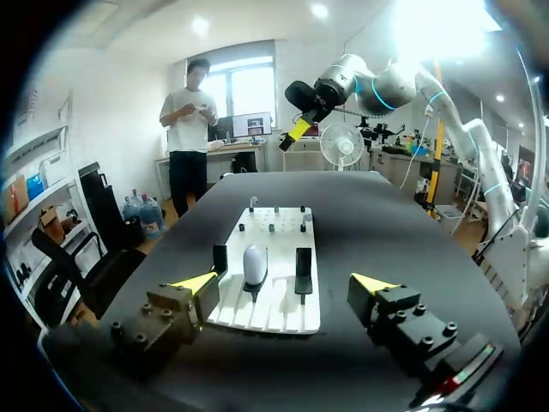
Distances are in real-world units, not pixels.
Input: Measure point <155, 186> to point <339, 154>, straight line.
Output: 2.689 m or so.
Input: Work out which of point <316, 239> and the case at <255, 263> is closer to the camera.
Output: The case at <255, 263>.
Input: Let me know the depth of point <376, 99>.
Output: Point <376, 99> sits about 0.345 m away.
